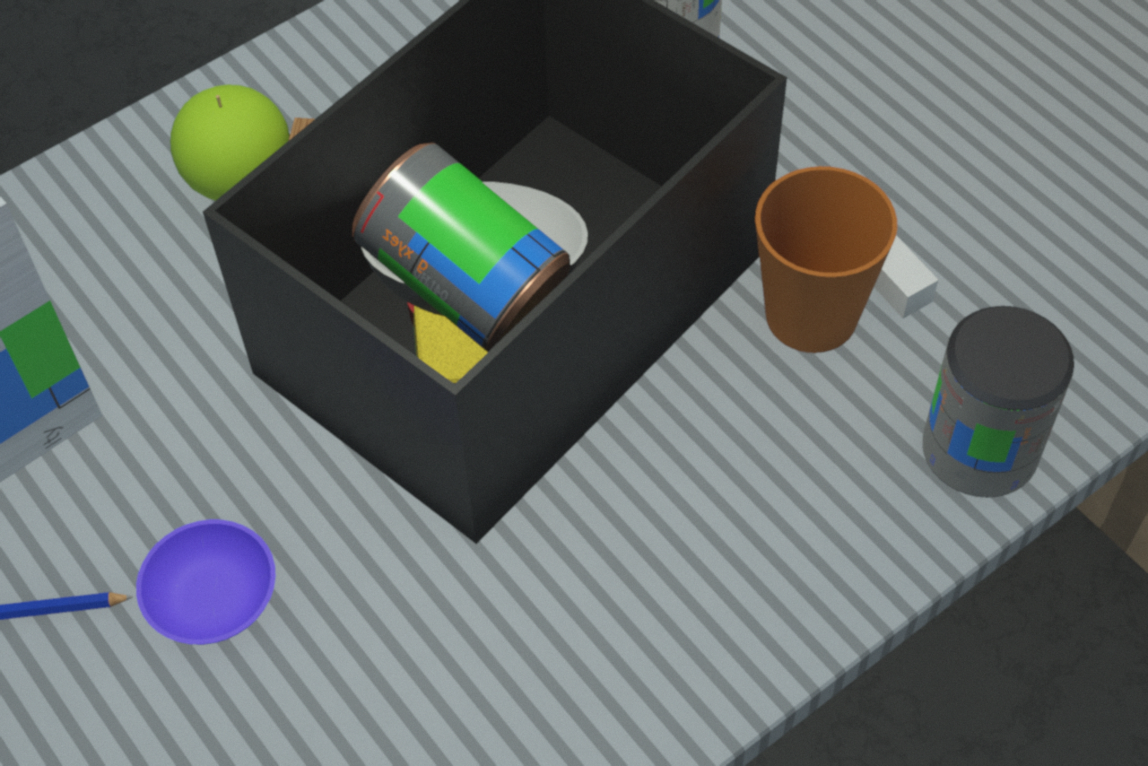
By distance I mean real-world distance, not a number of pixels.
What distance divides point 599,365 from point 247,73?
1.342 ft

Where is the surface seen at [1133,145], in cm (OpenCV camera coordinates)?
(40.0, -17.0, 126.2)

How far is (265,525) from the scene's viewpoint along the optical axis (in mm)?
1106

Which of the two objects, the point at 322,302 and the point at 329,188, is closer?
the point at 322,302

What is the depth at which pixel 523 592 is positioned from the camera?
1076mm

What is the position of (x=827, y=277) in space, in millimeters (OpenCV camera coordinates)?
(155, -64, 1078)

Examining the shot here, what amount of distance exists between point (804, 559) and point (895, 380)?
0.484 feet

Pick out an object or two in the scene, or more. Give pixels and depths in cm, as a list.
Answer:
- cup (821, 239): 117.0 cm
- bowl (205, 581): 108.1 cm

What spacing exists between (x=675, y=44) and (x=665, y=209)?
5.50 inches

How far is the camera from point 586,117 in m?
1.25

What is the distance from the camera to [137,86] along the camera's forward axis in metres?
2.27

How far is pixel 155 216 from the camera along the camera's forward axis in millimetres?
1245

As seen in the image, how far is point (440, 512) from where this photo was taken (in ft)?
3.61

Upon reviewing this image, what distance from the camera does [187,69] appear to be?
228.8 centimetres

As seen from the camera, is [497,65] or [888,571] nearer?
[888,571]

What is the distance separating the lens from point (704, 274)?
115.0 centimetres

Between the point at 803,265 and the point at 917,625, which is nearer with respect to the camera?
the point at 917,625

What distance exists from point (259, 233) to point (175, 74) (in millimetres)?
1286
